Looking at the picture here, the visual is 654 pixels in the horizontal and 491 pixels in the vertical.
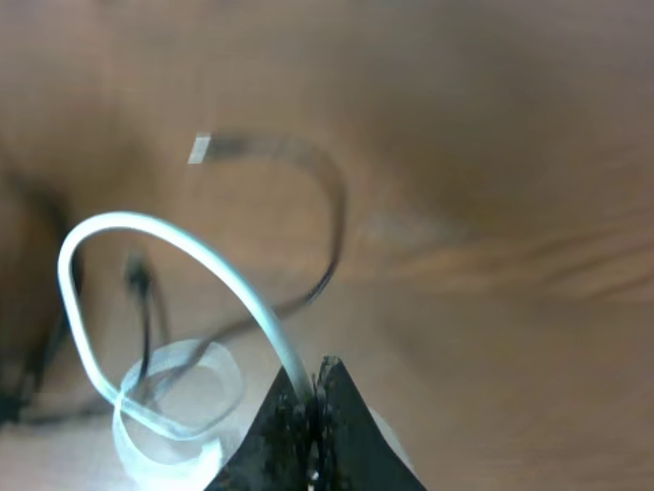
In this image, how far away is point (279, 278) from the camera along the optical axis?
0.357 m

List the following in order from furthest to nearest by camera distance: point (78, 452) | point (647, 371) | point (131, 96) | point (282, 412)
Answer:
point (131, 96)
point (647, 371)
point (78, 452)
point (282, 412)

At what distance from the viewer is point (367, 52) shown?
0.400m

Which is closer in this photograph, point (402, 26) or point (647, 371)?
point (647, 371)

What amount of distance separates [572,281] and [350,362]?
0.189m

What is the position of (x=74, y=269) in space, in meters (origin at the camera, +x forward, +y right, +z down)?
(0.354, -0.210, 0.020)

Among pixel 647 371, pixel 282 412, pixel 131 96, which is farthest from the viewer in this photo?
pixel 131 96

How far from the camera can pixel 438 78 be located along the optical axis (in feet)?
1.301

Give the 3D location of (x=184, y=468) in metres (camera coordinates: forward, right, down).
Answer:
(0.327, -0.108, 0.168)

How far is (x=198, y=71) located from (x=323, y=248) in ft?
0.650

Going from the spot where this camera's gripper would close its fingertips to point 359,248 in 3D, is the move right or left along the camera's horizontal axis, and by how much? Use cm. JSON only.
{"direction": "right", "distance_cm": 3.1}

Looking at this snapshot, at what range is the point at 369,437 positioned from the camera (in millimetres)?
63

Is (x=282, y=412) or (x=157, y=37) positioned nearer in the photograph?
(x=282, y=412)

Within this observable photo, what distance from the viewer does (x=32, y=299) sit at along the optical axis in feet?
1.142

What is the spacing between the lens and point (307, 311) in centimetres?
35.3

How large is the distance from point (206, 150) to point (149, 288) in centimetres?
12.6

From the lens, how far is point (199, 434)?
0.332 meters

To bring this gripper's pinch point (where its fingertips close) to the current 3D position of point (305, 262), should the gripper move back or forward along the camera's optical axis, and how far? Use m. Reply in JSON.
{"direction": "forward", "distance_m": 0.266}

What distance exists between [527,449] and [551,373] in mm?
59

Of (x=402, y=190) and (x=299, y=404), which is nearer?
(x=299, y=404)

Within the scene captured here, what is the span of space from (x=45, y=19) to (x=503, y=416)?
0.529 m

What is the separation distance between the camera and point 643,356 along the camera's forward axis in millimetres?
352

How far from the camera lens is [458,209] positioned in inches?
14.67

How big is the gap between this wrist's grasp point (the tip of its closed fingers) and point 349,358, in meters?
0.258

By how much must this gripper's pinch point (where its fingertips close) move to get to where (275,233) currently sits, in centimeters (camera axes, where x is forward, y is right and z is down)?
(27.0, -3.7, -4.4)

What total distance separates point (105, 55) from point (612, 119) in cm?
45.4

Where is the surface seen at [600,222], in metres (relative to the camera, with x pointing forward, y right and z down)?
(0.373, 0.223, -0.018)
